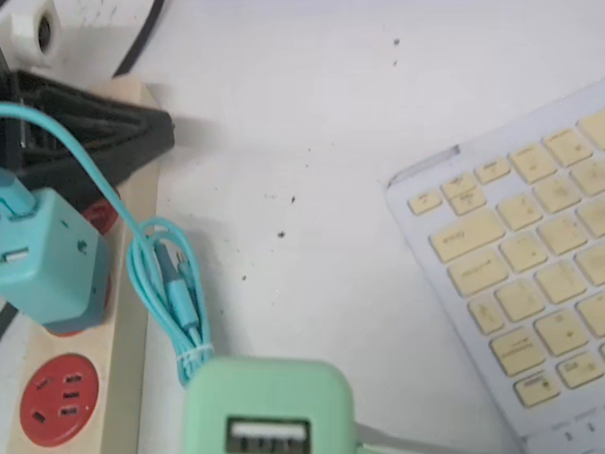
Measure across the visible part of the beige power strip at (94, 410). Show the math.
Actual span ≈ 5.0 cm
Opposite edges: (20, 404), (139, 414)
Apparent span = √((139 - 20)² + (414 - 404)²) = 119 px
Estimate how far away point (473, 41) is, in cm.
29.7
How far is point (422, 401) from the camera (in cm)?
21.4
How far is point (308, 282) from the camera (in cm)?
25.4
